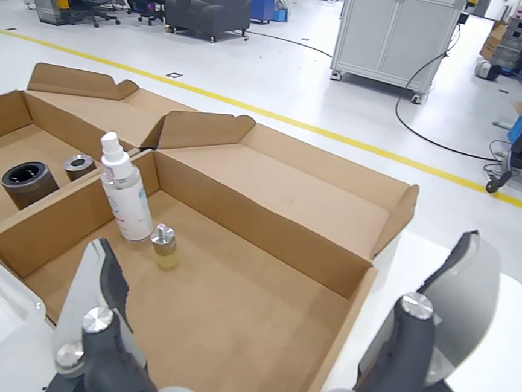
Query: Judging by the image, how wide do you think the white spray bottle is, in cm?
Result: 4.1 cm
Query: What's the camera depth reading for the white spray bottle, in cm?
Result: 31.4 cm
